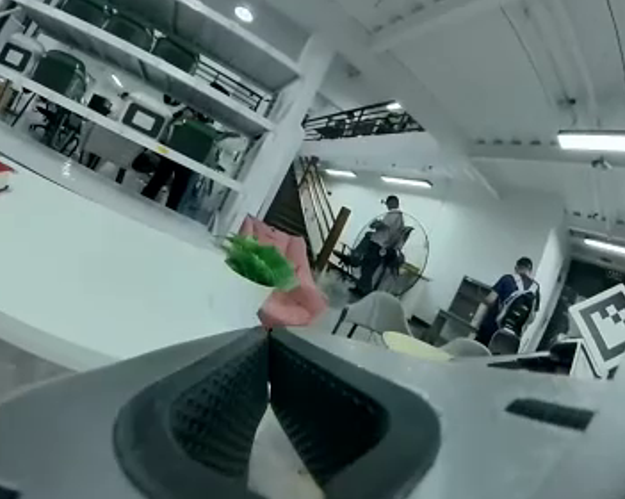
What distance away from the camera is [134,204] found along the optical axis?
145.0 cm

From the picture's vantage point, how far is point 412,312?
4329 millimetres

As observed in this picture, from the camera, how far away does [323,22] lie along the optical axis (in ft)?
6.057

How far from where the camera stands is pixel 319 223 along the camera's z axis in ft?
17.606

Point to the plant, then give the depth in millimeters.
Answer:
(259, 262), 451 millimeters

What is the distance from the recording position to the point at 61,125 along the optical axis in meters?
2.555

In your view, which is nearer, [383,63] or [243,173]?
[243,173]

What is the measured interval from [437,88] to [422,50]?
55.0cm

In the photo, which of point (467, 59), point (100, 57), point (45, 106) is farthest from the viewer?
point (45, 106)

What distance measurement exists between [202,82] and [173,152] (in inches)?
16.40

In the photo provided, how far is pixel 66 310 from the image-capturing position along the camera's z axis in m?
0.245

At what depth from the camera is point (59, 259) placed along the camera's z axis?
316 mm

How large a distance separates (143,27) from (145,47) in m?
0.121

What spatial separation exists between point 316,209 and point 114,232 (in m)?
5.053

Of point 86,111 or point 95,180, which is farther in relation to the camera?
point 95,180

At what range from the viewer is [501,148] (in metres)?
2.822

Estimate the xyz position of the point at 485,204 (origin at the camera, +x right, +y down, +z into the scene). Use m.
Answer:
(2.712, -0.611, 3.931)

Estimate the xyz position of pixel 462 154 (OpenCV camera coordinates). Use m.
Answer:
(1.919, -1.119, 3.119)
